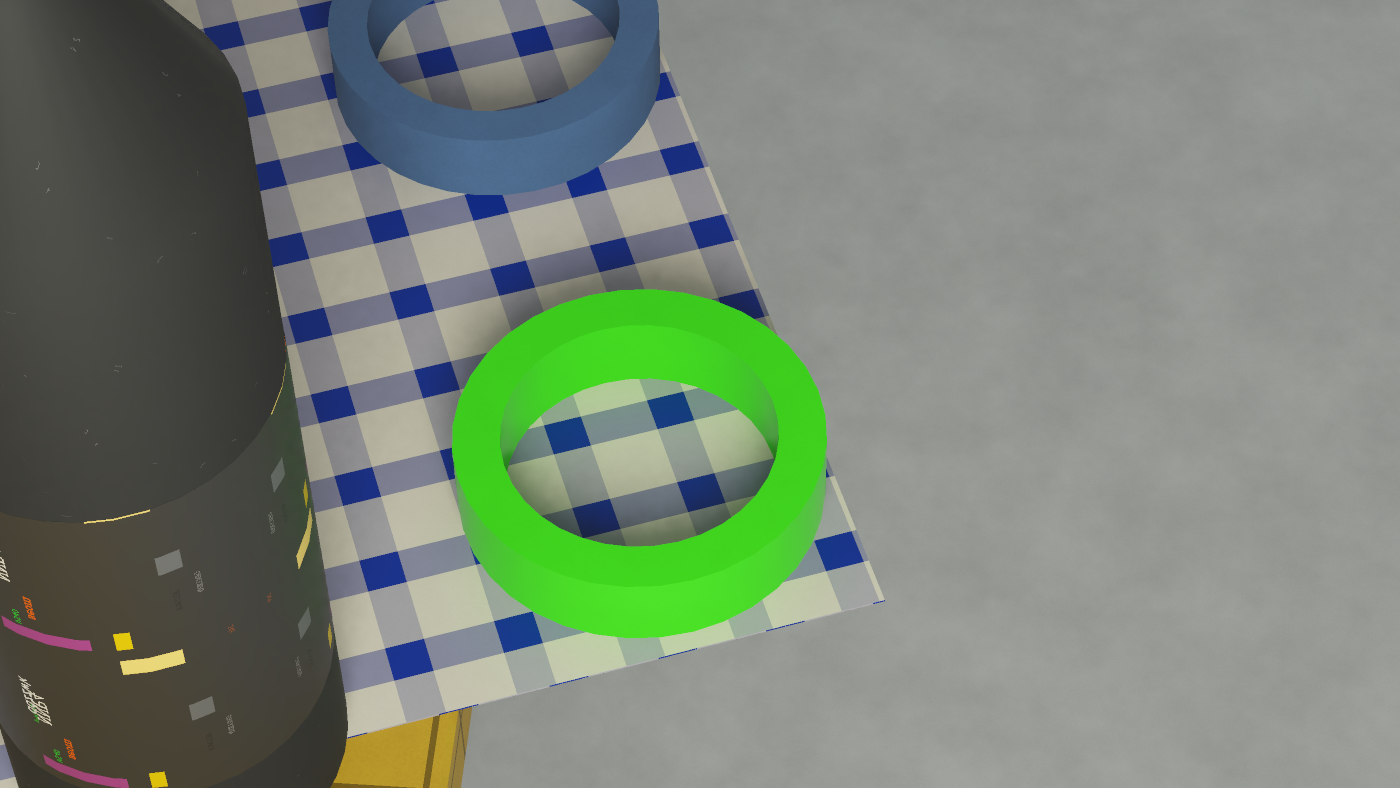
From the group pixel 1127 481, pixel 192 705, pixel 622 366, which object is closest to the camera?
pixel 192 705

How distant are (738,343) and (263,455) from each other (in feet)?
0.686

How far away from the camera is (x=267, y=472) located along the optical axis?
78.3 cm

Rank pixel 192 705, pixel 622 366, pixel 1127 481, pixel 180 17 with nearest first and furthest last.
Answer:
pixel 180 17 < pixel 192 705 < pixel 622 366 < pixel 1127 481

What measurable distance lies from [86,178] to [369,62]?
0.338m

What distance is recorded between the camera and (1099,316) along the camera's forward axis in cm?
217.3

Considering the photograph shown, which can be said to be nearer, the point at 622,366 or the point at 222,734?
the point at 222,734

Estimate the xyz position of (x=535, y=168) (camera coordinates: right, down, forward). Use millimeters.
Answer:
(-49, -67, 1014)

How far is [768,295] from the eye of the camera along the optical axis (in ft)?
7.175

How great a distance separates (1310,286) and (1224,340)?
0.073 metres

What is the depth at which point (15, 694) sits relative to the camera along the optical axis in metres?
0.827

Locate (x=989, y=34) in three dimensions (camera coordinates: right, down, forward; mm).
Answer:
(196, -244, 2327)

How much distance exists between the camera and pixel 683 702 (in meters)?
1.997

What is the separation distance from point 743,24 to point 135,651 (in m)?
1.578

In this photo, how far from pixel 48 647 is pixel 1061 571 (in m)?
1.307

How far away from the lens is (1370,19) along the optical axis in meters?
2.332

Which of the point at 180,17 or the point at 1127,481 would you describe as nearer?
the point at 180,17

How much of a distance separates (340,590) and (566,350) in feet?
0.303

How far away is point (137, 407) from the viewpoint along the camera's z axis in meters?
0.731

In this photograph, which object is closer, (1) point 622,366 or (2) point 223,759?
(2) point 223,759

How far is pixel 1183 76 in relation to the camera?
90.59 inches

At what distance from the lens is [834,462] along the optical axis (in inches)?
82.84

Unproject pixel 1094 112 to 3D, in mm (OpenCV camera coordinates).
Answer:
(262, -187, 2282)
